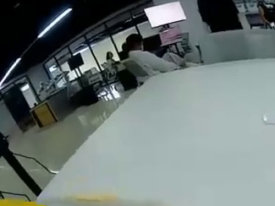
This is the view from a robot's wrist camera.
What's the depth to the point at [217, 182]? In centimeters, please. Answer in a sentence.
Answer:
The point at [217, 182] has a depth from the camera of 19.6 cm.
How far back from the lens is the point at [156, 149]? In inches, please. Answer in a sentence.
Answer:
From the viewpoint of this photo, the point at [156, 149] is 12.8 in away.
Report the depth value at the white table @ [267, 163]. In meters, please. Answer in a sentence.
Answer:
The distance from the camera to the white table @ [267, 163] is 0.188 m.
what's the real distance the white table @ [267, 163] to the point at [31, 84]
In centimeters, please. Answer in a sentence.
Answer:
A string stretched from the white table @ [267, 163] to the point at [31, 84] would measure 577.7 cm.
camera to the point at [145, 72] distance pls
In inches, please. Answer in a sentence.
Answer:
The camera sees the point at [145, 72] at a depth of 76.5 in.
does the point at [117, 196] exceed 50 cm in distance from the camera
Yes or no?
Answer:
No.
